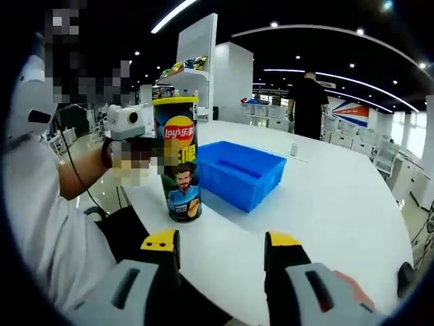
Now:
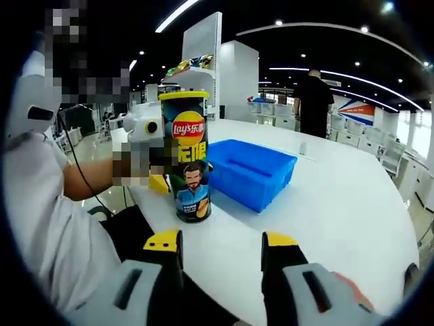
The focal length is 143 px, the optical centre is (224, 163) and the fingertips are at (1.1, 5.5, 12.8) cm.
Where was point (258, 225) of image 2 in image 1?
[248, 224]
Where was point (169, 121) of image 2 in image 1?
[160, 125]
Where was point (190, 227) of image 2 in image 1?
[181, 226]
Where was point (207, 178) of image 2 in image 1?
[198, 179]
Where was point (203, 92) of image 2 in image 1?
[193, 97]
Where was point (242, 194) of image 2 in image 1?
[232, 194]
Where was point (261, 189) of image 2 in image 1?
[250, 190]
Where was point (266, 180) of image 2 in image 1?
[255, 181]
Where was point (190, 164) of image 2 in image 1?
[181, 166]
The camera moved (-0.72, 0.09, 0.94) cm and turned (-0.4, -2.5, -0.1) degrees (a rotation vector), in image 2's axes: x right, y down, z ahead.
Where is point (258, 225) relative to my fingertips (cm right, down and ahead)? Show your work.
Same point in image 1: (248, 224)
Lens distortion: small
Without the rotation = (248, 224) rotated by (0.4, 2.5, 0.1) degrees = (254, 223)
Shift in x = 254 - 258 = -4 px, too small to triangulate
Depth by eye ≈ 23.0 cm
Right of the camera ≈ 6.1 cm
Down from the camera ≈ 10.8 cm
Offset = (right, down, depth) - fingertips = (6.1, 10.8, 23.0) - (1.1, 5.5, 12.8) = (5.0, 5.3, 10.2) cm
If I closed now, would that point be between the fingertips? no
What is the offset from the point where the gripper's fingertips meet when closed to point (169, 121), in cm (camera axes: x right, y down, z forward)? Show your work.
Same point in image 1: (160, 125)
Lens distortion: small
Without the rotation = (160, 125) rotated by (0.4, 2.5, 0.1) degrees = (167, 125)
Shift in y = 125 - 121 = 4 px, too small to triangulate
Depth by eye ≈ 16.3 cm
Right of the camera ≈ -6.8 cm
Down from the camera ≈ -5.3 cm
Offset = (right, down, depth) - fingertips = (-6.8, -5.3, 16.3) - (1.1, 5.5, 12.8) = (-7.9, -10.8, 3.5) cm
If I closed now, would that point be between the fingertips? no
